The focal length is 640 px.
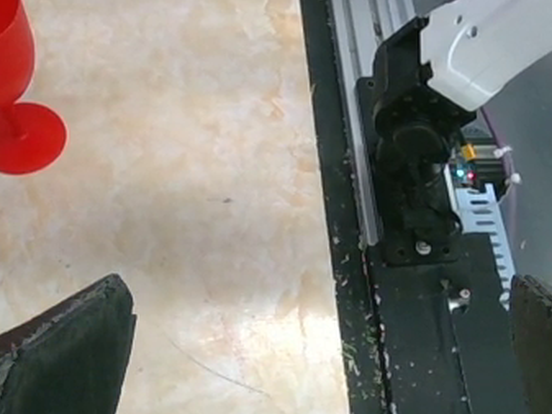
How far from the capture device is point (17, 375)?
0.096 m

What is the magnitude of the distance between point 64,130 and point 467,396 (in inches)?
16.22

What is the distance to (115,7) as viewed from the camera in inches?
25.82

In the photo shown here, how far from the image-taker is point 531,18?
389 mm

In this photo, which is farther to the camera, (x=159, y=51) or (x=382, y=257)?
(x=159, y=51)

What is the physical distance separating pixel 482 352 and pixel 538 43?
9.88 inches

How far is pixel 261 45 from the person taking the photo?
65.0 cm

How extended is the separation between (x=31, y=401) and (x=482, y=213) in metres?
0.528

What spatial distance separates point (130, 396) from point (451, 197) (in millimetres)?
325

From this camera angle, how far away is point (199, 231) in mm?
549

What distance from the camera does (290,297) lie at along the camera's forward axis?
528 millimetres

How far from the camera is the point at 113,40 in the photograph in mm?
635

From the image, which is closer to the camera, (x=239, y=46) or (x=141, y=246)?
(x=141, y=246)

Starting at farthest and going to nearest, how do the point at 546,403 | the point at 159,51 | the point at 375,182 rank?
the point at 159,51
the point at 375,182
the point at 546,403

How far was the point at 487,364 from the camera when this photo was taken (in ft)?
1.668

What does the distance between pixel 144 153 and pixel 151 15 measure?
0.537ft

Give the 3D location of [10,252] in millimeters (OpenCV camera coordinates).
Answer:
(-212, 37, 526)

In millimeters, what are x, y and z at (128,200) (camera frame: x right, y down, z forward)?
(-125, -6, 557)

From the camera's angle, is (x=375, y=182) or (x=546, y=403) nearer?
(x=546, y=403)

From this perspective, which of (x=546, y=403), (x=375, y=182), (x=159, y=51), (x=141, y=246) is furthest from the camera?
(x=159, y=51)

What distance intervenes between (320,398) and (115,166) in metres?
0.265

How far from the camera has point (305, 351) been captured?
0.508 meters

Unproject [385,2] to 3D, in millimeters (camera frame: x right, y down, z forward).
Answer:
(120, -223, 690)
